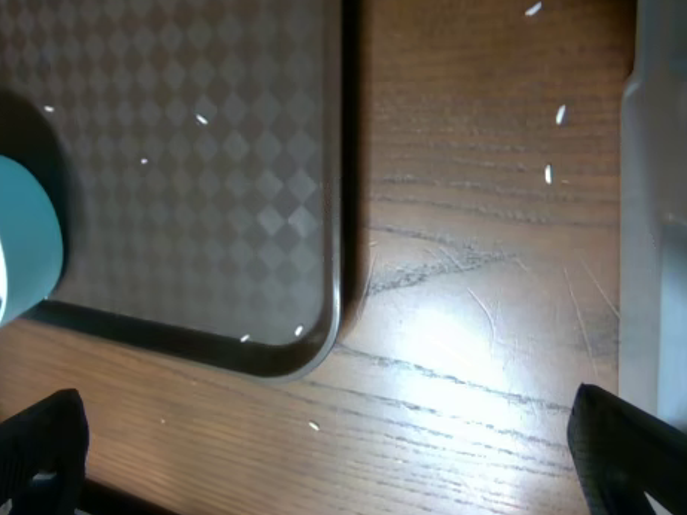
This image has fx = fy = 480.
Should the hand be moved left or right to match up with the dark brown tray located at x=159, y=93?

Hmm, left.

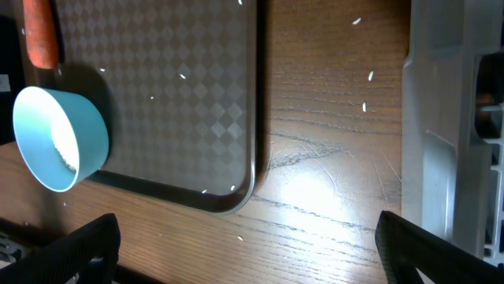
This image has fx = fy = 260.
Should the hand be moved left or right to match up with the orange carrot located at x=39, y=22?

Hmm, left.

